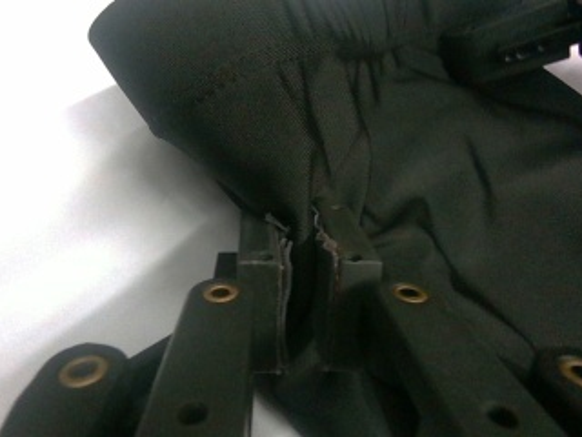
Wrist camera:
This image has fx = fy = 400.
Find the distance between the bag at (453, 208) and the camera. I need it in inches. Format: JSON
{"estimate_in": 6.1}
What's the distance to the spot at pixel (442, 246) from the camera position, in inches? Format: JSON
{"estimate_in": 5.6}
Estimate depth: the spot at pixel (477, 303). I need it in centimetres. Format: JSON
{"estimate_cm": 13.5}
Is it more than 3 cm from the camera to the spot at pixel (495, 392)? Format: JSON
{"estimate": true}
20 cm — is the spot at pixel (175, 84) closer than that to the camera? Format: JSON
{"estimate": true}
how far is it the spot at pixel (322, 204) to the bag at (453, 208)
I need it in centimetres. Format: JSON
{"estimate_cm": 7.6}
